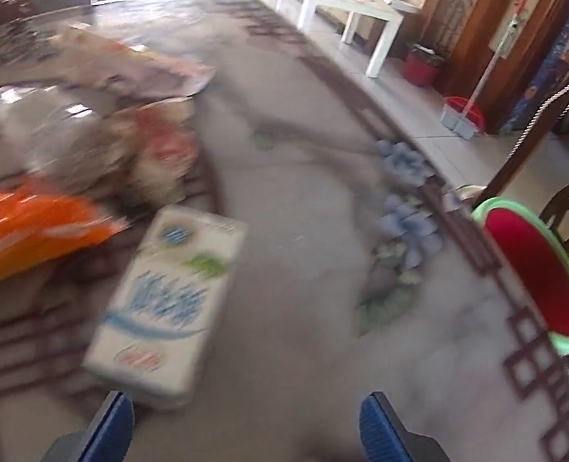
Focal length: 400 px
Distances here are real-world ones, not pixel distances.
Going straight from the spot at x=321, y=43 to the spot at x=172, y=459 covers 2.60 m.
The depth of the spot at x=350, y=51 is 2.39 m.
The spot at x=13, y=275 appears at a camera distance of 0.22 m.
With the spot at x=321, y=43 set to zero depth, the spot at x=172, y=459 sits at -2.20 m.
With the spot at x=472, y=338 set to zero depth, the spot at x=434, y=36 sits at 1.98 m.
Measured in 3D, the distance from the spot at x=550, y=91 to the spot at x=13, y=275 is 2.92 m.
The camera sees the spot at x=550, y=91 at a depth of 2.12 m.
